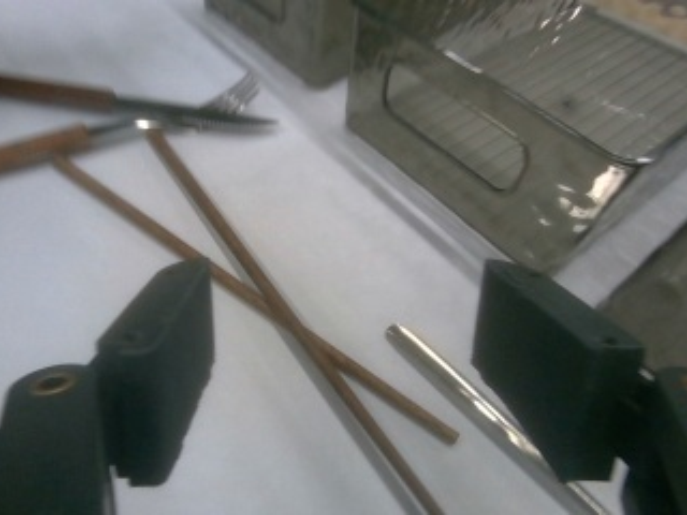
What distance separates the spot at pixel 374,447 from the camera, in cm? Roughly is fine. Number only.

18

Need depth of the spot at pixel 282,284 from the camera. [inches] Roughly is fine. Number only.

9

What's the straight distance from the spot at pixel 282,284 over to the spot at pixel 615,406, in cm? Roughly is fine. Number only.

16

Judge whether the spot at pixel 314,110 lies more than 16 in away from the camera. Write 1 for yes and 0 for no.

0

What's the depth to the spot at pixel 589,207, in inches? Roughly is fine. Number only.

8

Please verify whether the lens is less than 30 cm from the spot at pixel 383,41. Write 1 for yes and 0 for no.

1

